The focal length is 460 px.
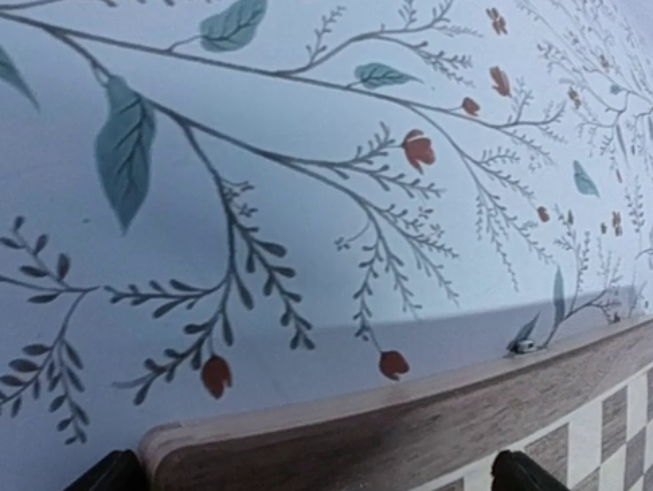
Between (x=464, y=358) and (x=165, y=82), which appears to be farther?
(x=464, y=358)

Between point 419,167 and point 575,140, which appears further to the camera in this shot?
point 575,140

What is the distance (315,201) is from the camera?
13.2 cm

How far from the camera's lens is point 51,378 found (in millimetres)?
89

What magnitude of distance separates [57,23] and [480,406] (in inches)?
6.34

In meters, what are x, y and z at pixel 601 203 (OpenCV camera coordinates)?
(0.160, -0.024, 0.234)

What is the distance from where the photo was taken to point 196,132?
11.6 cm

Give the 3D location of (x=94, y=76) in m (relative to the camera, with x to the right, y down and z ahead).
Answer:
(-0.060, -0.044, 0.103)

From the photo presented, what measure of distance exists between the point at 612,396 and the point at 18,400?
0.225m

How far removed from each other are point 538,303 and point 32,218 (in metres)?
0.188

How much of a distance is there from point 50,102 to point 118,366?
6.7 centimetres

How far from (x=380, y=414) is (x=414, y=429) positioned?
0.012 m

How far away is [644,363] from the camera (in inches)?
7.99

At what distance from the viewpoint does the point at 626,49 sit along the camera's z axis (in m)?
0.328

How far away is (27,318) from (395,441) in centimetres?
9.4

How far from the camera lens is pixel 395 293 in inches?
5.63

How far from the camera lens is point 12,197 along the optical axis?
89mm

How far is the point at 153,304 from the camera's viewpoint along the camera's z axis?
0.104m

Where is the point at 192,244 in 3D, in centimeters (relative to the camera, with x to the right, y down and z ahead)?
(-3.4, 0.0, 11.2)

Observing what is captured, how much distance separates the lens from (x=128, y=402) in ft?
0.319

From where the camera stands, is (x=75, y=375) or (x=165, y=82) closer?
(x=75, y=375)

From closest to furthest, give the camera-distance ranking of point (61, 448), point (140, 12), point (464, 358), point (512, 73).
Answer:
point (61, 448) < point (140, 12) < point (464, 358) < point (512, 73)

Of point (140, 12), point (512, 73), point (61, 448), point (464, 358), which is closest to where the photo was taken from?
point (61, 448)
